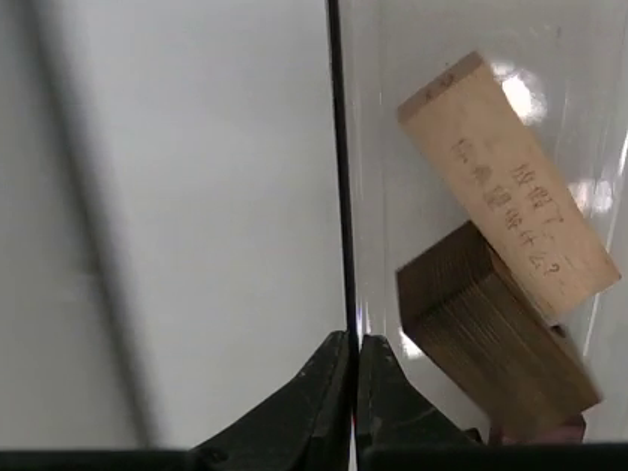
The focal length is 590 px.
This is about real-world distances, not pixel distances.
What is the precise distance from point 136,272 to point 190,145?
3.11 inches

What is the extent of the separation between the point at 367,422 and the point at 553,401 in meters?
0.107

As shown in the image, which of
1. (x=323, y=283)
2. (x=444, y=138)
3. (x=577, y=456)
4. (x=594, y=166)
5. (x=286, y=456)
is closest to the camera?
(x=577, y=456)

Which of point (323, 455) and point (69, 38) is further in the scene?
point (69, 38)

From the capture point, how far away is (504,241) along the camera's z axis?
0.152 m

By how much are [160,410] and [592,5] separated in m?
0.283

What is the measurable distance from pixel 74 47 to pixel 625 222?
0.233 m

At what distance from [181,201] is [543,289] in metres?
0.168

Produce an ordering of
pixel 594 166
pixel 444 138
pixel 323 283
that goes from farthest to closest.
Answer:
pixel 323 283
pixel 594 166
pixel 444 138

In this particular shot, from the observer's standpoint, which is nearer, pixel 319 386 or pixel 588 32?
pixel 319 386

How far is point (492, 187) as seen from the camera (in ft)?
0.492

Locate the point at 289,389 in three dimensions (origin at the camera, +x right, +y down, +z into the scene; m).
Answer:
(-0.004, 0.027, 0.102)

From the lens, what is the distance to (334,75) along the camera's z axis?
0.213 meters

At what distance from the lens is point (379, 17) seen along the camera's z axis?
7.83 inches

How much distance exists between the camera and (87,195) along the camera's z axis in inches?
11.72

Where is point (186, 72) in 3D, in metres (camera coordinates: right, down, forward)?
(-0.050, -0.064, 0.243)

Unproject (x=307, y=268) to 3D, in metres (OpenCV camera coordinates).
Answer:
(-0.002, 0.014, 0.247)

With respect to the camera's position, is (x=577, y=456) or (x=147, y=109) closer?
(x=577, y=456)

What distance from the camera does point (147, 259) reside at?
0.950ft

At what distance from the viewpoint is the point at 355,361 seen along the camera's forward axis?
5.37 inches

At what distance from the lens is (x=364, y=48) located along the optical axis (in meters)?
0.205

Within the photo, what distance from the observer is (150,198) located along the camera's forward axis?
0.275 m

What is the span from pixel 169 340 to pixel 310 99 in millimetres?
150
